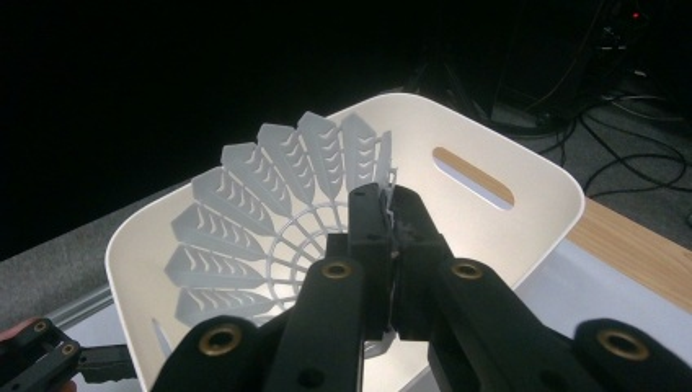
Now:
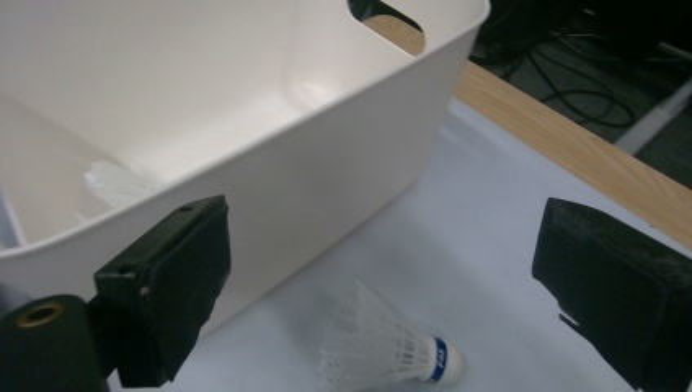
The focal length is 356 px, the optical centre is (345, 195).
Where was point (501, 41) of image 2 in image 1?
[551, 112]
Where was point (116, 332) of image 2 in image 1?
on the gripper
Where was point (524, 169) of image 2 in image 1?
[619, 298]
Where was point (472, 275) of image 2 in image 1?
out of view
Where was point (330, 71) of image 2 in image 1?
hidden
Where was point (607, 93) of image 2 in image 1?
[677, 156]
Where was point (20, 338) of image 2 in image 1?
on the gripper
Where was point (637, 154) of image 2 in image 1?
out of view
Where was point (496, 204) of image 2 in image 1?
hidden
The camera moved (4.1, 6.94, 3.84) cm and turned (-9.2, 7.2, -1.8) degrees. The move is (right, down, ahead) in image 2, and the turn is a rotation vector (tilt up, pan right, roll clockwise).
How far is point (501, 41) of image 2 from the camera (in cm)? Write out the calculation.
In image 1: (551, 112)
Lens distortion: small
Without the rotation = (551, 112) rotated by (9.2, -7.2, 1.8) degrees = (507, 62)
Parallax in y = 62 − 41 = 21 px
Pixels from centre = 62 − 195 = -133 px
Depth = (focal length × move down − pixels from centre × move ahead) / parallax = (356 × 6.94 − (-133) × 3.84) / 21 = (2470.64 − (-510.72)) / 21 = 2981.36 / 21 = 142.0 cm
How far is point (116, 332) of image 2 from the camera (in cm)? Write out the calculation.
In image 1: it moves with the camera, so can't triangulate
Depth ≈ 6.1 cm
